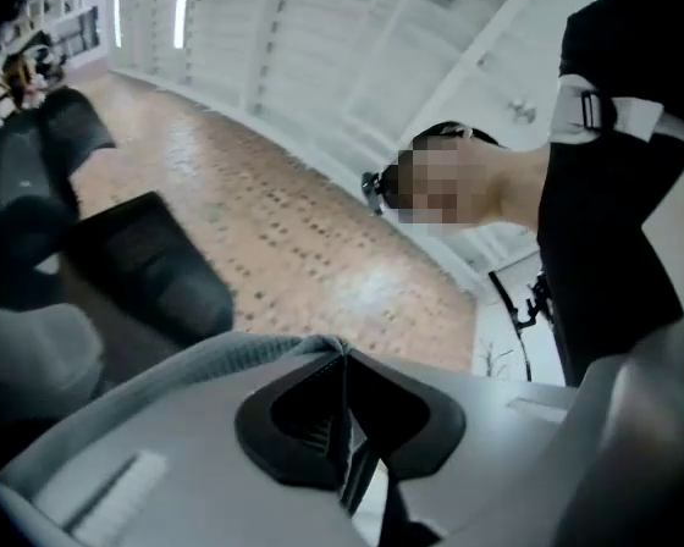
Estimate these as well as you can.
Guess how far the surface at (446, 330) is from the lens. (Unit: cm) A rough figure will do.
Looks like 147 cm.
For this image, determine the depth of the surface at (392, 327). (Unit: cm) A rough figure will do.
Its depth is about 125 cm.
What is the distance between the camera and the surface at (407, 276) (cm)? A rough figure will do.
The surface at (407, 276) sits about 149 cm away.
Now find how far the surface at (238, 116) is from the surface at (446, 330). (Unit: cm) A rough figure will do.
My estimate is 301 cm.
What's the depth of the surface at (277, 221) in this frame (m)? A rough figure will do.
I'd estimate 1.18 m.
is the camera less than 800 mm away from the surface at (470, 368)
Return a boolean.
false
